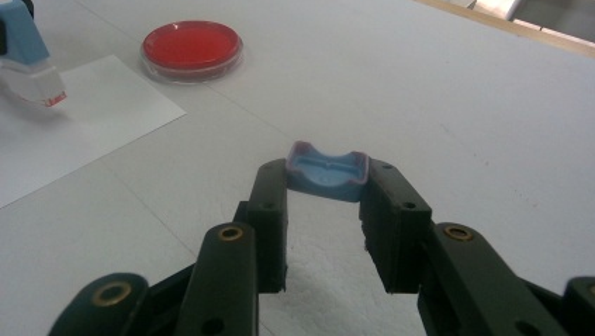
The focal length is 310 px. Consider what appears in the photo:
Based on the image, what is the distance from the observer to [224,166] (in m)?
0.181

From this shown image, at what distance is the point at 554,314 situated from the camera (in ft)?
0.185

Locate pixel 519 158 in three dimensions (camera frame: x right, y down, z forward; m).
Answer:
(0.149, -0.007, 0.203)

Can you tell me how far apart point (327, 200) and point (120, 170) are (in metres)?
0.119

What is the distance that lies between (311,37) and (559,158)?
0.222 meters

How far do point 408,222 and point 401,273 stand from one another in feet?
0.044

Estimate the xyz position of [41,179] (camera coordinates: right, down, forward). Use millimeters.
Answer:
(-140, 6, 166)

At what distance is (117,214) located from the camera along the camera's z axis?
0.155 m

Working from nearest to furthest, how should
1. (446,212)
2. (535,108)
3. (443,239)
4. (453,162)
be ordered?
(443,239)
(446,212)
(453,162)
(535,108)

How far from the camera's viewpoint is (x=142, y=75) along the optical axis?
0.775 ft

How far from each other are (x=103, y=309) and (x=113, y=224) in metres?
0.117

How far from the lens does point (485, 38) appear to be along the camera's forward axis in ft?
1.040

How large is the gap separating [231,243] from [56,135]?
0.613 ft

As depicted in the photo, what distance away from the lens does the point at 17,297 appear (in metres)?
0.127

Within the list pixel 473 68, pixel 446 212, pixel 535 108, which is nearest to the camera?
pixel 446 212

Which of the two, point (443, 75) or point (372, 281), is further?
point (443, 75)

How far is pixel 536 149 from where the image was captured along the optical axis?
210 mm

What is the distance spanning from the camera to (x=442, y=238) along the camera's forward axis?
65 mm

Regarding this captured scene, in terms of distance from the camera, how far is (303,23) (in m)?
0.315

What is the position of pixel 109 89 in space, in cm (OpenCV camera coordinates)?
(-13.8, -5.8, 22.2)

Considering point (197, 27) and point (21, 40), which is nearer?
point (21, 40)

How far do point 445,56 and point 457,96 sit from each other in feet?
0.208

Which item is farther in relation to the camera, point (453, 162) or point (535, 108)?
point (535, 108)
